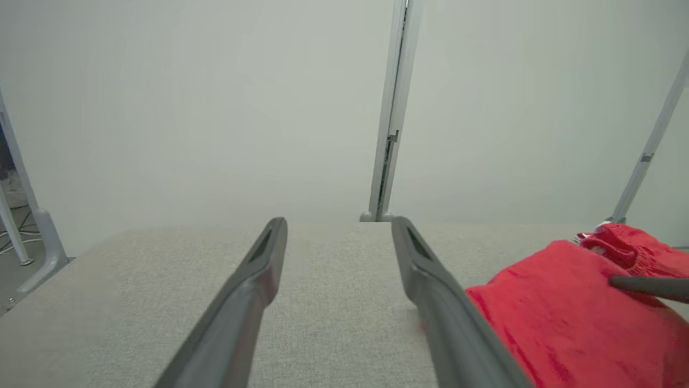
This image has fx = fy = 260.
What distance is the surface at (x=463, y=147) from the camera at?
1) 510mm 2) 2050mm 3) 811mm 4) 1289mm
3
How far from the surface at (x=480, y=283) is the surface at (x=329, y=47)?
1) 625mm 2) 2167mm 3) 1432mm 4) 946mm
1
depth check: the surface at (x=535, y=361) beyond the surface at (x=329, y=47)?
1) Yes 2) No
2
